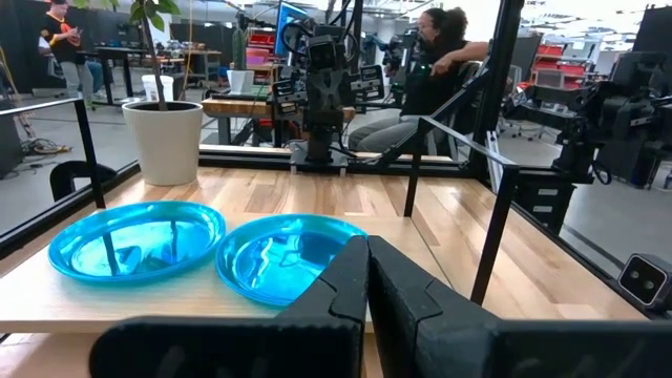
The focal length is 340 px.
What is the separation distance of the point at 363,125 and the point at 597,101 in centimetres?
147.6

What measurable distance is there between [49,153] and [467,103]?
4005 millimetres

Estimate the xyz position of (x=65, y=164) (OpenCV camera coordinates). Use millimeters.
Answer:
(-464, -46, 573)

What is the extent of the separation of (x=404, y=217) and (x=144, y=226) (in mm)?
380

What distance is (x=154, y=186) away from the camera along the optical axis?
62.7cm

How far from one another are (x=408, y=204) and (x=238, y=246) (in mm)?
296

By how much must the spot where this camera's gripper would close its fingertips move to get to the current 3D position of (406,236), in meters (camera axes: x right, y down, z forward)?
(0.092, 0.048, 0.398)

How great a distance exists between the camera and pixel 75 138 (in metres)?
3.56

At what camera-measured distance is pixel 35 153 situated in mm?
3249

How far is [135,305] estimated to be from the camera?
0.929 feet

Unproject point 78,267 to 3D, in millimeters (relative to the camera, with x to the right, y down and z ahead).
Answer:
(-241, 70, 311)

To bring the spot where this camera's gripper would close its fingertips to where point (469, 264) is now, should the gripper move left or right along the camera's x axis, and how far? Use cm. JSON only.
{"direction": "right", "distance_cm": 16.6}

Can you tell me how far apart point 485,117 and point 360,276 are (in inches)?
29.53

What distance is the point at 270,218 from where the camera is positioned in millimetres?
405

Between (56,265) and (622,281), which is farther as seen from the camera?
(622,281)

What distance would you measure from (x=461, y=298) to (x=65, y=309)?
328 mm

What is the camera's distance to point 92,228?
37.2 cm

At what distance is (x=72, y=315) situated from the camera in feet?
0.87

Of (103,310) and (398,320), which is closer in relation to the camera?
(398,320)

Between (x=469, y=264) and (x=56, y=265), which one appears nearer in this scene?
(x=56, y=265)

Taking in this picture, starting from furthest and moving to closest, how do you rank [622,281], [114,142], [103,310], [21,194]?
[114,142]
[21,194]
[622,281]
[103,310]

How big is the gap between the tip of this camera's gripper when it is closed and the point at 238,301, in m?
0.22

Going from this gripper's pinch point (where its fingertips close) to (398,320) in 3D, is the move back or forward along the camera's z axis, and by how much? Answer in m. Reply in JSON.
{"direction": "back", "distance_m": 0.040}

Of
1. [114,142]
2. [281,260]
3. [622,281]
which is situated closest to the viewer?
[281,260]

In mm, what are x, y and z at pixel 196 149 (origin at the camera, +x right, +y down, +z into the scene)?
(-272, -81, 651)

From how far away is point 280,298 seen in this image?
283 mm

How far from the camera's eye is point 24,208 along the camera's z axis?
2248mm
